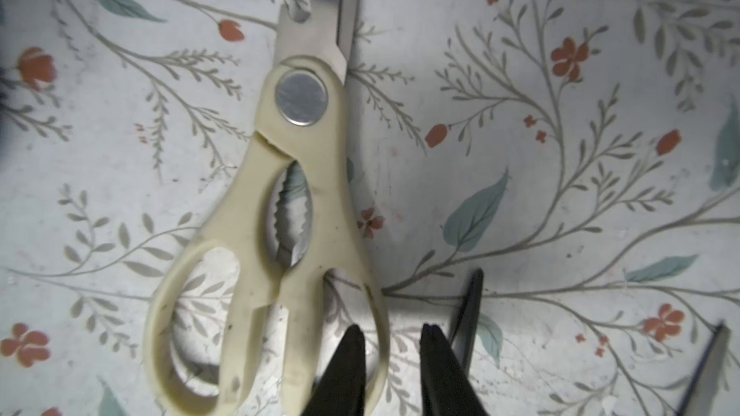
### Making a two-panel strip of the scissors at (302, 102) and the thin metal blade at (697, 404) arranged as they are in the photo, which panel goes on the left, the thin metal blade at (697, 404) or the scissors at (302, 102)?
the scissors

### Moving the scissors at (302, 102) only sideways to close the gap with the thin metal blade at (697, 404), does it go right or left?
right

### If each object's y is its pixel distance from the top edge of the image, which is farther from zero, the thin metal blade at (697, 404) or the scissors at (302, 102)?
the thin metal blade

